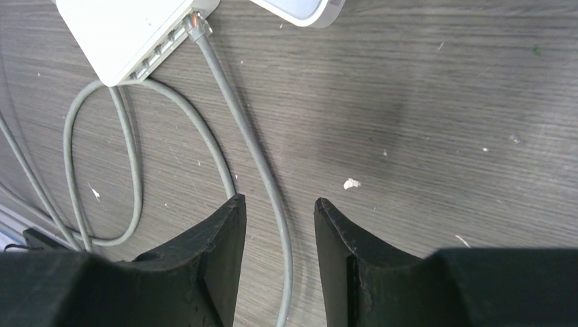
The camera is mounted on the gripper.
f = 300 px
depth from camera for pixel [333, 176]
Reply in plain English. Depth: 175 mm.
Work out how far pixel [529, 114] is from pixel [445, 215]. Reply in plain English. Best guess: 59 mm.
Is it more than 70 mm from the camera to pixel [529, 114]? True or false? true
What's the as-the-crow-flies distance from pixel [333, 176] to pixel [217, 240]? Reply in plain English. It comes to 102 mm.
Pixel [442, 161] and pixel [232, 33]: distance? Reply in plain English. 135 mm or so.
What is the distance between the camera and pixel [217, 240]? Reply in plain English. Looks like 87 mm.
Is the gap between the camera and pixel [286, 29] smaller than 350 mm? True or false? true
